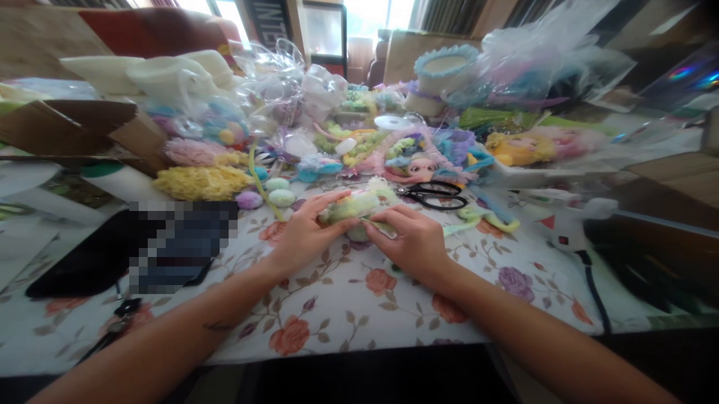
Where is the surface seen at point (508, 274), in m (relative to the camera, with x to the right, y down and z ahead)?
(0.204, 0.133, 0.246)

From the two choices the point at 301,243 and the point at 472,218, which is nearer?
the point at 301,243

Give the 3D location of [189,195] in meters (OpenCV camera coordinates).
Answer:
(-0.262, -0.016, 0.265)

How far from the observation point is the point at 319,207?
21.8 cm

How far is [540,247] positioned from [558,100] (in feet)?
1.234

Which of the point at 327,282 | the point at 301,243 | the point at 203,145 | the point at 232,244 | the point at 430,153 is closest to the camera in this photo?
the point at 301,243

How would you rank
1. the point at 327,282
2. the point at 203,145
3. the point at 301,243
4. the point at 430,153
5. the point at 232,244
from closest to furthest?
1. the point at 301,243
2. the point at 327,282
3. the point at 232,244
4. the point at 203,145
5. the point at 430,153

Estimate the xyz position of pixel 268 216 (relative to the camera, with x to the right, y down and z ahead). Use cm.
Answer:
(-15.4, 2.8, 28.8)

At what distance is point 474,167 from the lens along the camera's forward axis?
340 mm

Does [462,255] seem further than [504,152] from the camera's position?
No

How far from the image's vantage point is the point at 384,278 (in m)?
0.228

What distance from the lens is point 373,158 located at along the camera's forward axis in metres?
0.353

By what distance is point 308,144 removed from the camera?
395 millimetres

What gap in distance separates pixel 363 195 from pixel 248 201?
0.620 ft

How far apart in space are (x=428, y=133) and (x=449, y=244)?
0.295m

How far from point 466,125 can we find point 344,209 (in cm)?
44.4

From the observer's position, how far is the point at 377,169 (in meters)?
0.349

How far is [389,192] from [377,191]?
2.5cm

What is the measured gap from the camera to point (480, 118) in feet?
1.372

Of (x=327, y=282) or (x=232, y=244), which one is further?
(x=232, y=244)

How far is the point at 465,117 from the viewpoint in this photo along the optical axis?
0.438 m

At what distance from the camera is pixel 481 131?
436 mm

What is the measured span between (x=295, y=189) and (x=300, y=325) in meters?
0.268
